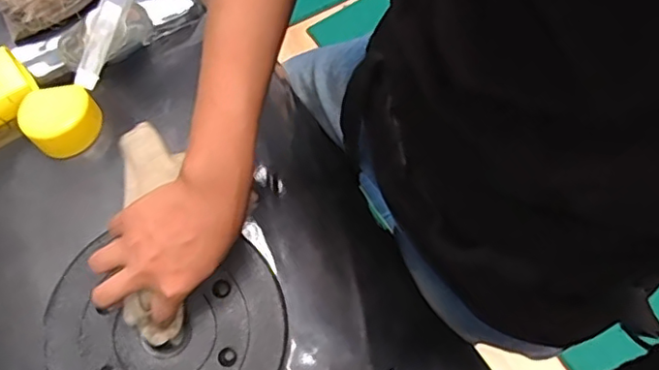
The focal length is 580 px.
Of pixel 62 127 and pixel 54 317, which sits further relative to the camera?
pixel 62 127

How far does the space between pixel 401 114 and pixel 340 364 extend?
0.24m

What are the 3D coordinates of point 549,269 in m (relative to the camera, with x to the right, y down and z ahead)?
(0.134, 0.051, 0.352)

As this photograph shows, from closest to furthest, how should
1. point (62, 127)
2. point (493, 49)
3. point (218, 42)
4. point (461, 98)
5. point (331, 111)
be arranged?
point (493, 49), point (461, 98), point (218, 42), point (62, 127), point (331, 111)

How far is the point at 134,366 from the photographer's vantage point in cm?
46.3

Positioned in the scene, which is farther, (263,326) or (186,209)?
(263,326)

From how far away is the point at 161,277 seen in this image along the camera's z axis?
393 mm

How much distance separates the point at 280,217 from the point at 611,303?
0.29 metres

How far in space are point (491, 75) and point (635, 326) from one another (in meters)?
0.24

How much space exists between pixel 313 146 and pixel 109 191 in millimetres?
202

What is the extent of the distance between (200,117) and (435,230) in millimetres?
171

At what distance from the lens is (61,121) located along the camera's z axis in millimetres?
514

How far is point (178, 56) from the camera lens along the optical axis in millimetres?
633

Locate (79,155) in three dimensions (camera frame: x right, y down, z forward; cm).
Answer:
(-23.5, -2.8, 54.1)

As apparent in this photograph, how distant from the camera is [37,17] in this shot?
58.3 centimetres

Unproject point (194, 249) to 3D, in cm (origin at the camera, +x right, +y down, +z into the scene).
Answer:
(-9.1, 4.3, 39.1)

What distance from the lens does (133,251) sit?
395 millimetres

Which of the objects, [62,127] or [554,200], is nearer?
[554,200]

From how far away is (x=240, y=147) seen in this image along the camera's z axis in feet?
1.26

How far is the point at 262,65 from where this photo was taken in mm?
374

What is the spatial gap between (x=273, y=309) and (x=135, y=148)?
0.559 feet

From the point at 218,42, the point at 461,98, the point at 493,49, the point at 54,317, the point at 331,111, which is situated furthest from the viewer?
the point at 331,111

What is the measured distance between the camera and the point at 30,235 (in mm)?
524
